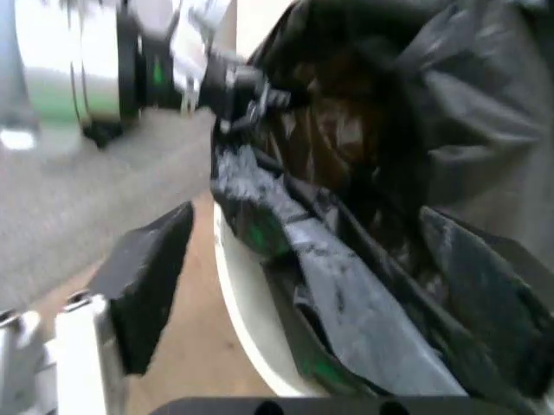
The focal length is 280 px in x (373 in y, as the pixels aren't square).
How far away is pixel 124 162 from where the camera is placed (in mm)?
985

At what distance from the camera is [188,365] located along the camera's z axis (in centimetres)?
64.1

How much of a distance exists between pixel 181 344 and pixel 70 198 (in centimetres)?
52.2

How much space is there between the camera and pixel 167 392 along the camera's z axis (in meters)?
0.60

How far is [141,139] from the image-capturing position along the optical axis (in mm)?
1068

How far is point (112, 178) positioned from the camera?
0.93m

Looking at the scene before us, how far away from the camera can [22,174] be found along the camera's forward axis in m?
0.88

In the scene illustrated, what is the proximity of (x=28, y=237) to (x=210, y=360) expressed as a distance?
57.2 cm

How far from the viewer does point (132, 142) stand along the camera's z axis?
1051 mm

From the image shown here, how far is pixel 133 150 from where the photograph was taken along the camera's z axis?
102.8cm

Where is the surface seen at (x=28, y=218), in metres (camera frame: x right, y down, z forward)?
(-0.696, 0.018, 0.797)

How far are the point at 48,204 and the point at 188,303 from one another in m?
0.50

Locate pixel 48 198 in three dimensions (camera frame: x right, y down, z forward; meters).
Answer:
(-0.679, -0.026, 0.847)

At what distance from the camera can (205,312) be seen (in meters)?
0.72

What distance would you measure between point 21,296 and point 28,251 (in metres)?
0.11

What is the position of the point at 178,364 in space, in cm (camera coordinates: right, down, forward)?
(-21.3, 26.5, 63.9)
